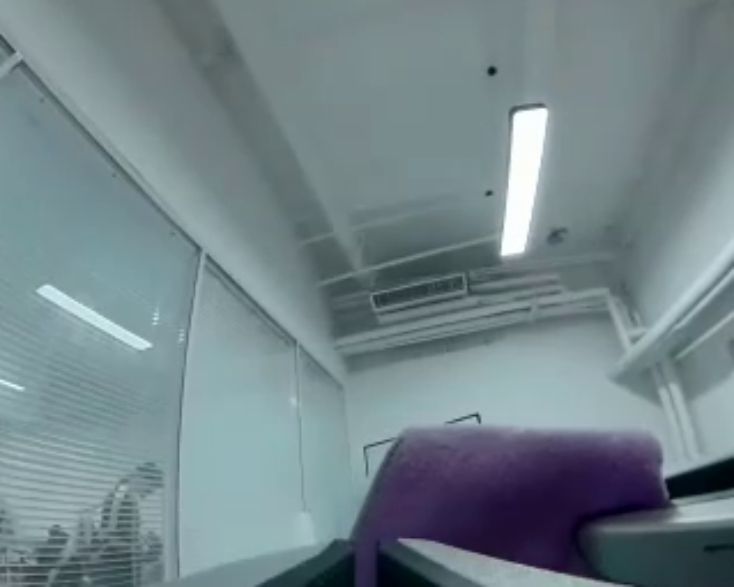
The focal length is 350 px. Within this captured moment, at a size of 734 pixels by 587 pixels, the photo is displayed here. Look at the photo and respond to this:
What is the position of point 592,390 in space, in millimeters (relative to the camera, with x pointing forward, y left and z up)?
(2922, -2198, -854)

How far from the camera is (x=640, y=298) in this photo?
9.643ft

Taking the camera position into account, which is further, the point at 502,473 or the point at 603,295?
the point at 603,295

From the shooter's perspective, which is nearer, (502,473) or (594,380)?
(502,473)

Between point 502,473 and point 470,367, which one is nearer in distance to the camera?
point 502,473

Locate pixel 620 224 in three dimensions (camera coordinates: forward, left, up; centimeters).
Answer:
(300.6, -243.0, 77.1)

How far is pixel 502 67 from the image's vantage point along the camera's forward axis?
2011 millimetres

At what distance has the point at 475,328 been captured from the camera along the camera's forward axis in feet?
10.89

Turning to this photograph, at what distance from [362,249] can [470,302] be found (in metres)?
1.13

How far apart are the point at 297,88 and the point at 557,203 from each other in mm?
2208

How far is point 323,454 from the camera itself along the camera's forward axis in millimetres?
2442

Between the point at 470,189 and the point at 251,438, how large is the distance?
7.956 ft

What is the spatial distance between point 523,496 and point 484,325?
337.0cm

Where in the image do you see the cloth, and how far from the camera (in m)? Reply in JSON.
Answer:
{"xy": [521, 496], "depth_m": 0.122}

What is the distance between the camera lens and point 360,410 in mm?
3318

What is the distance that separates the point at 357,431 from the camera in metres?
3.19

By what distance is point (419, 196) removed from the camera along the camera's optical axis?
283.2 centimetres

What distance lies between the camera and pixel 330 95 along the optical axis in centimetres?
211.4
